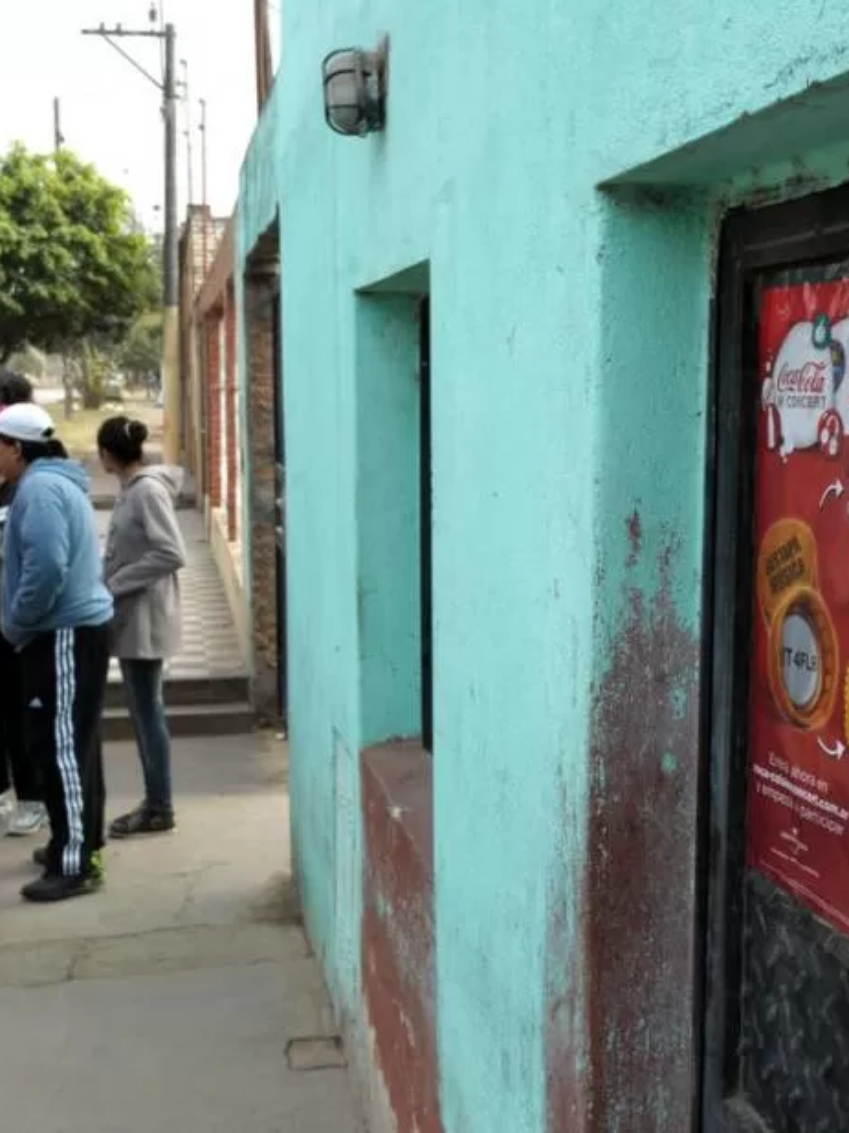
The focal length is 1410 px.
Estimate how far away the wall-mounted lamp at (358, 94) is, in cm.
315.0
